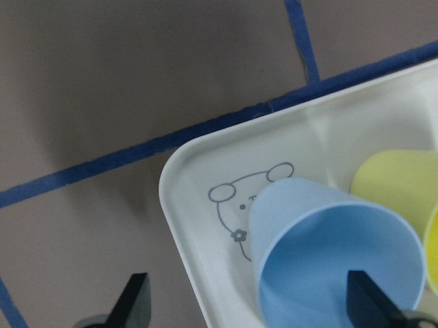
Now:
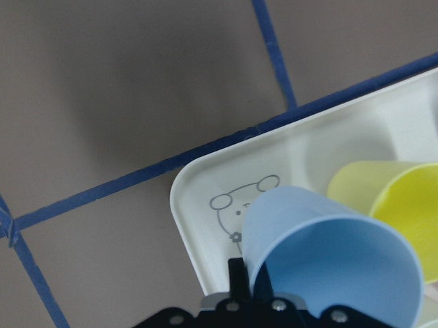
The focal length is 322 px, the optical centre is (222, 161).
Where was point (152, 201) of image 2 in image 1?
[136, 190]
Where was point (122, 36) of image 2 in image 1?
out of view
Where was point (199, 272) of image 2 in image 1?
[192, 277]
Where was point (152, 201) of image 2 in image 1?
[137, 190]
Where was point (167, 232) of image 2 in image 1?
[154, 228]
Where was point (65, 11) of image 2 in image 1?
out of view
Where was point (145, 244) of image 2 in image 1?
[127, 241]
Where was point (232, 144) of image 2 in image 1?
[239, 122]
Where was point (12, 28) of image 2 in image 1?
out of view
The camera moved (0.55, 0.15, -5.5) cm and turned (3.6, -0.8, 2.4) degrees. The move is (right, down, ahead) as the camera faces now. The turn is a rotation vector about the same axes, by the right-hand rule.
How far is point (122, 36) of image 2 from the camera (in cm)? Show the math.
In image 1: out of view, so can't triangulate
Depth ≈ 25.6 cm
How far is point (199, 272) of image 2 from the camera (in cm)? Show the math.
In image 1: (192, 277)
Lens distortion: small
Corrected for the turn = (192, 277) rotated by (-3.6, 0.8, -2.4) degrees = (201, 301)
Disparity in y = 301 - 272 = 29 px
Pixels from centre = 301 - 161 = 140 px
Depth = (focal length × move down - pixels from centre × move ahead) / disparity = (322 × 0.15 - 140 × (-5.5)) / 29 = (48.3 - (-770)) / 29 = 818.3 / 29 = 28.2 cm
